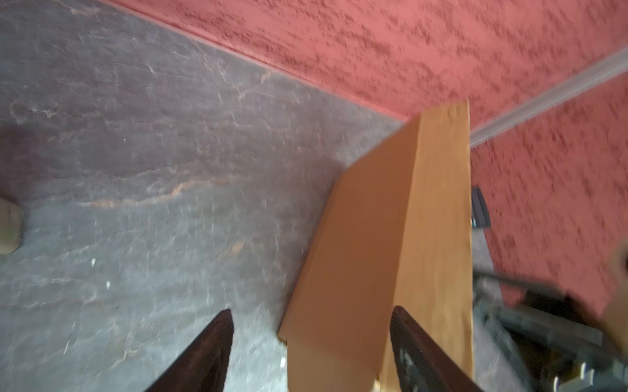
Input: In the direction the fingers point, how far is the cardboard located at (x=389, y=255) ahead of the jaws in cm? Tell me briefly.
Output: 8.5 cm from the fingertips.
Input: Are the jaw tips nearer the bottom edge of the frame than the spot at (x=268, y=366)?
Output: No.
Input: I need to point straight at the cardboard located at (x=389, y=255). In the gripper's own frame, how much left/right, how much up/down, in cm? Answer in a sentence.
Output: It's 6.8 cm right and 4.0 cm down in the gripper's frame.
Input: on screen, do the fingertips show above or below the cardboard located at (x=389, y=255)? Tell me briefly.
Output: The fingertips appear below the cardboard located at (x=389, y=255) in the photo.
